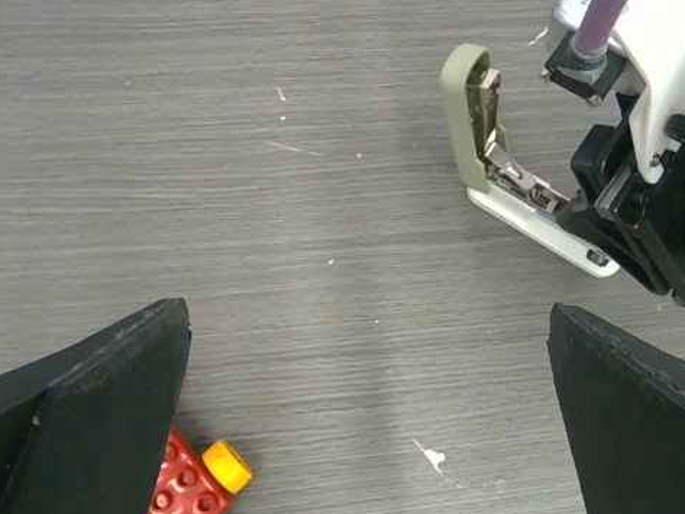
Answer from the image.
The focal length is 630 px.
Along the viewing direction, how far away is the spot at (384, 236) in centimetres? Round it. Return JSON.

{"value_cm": 39}

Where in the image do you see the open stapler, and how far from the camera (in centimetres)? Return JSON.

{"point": [490, 146], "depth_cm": 34}

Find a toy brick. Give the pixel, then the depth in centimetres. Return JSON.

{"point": [190, 501], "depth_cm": 32}

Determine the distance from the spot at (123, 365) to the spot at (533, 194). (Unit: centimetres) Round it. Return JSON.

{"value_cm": 29}

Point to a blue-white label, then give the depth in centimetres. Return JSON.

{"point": null, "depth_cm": null}

